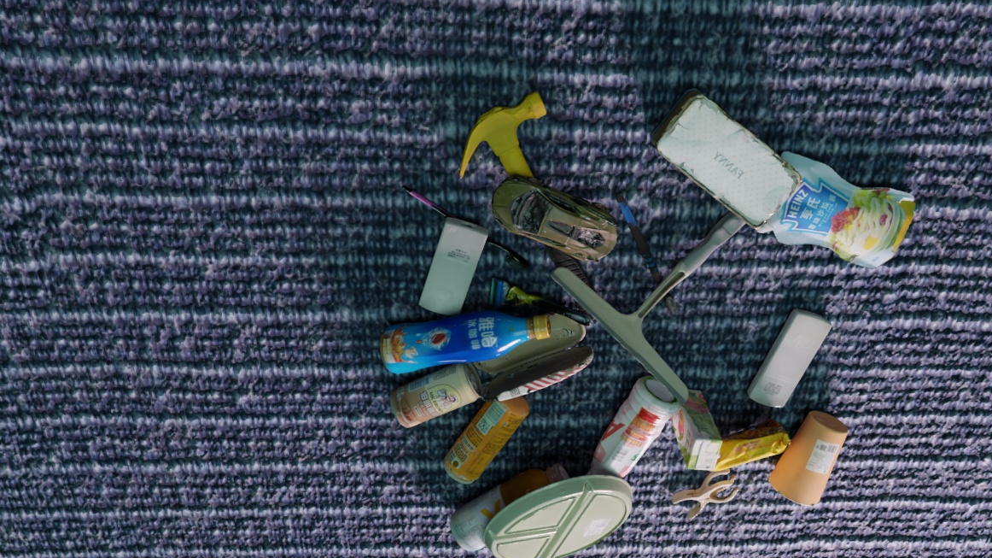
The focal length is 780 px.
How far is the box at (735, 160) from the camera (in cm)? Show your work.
Edges: (669, 114), (782, 205)
Physical size ≈ 17.1 cm
Size in the image = √((782 - 669)² + (205 - 114)²) = 145 px
Depth = focal length · physical size / size in the image = 780 · 17.1 / 145 = 92.0 cm
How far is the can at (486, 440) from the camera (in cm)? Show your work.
Edges: (520, 396), (454, 481)
Physical size ≈ 15.0 cm
Size in the image = √((520 - 454)² + (481 - 396)²) = 108 px
Depth = focal length · physical size / size in the image = 780 · 15.0 / 108 = 108.3 cm
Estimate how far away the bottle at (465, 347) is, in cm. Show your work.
Edges: (379, 352), (549, 325)
Physical size ≈ 22.1 cm
Size in the image = √((549 - 379)² + (352 - 325)²) = 172 px
Depth = focal length · physical size / size in the image = 780 · 22.1 / 172 = 100.2 cm
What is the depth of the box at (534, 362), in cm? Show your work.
Edges: (484, 386), (584, 336)
Physical size ≈ 14.9 cm
Size in the image = √((584 - 484)² + (386 - 336)²) = 112 px
Depth = focal length · physical size / size in the image = 780 · 14.9 / 112 = 103.8 cm
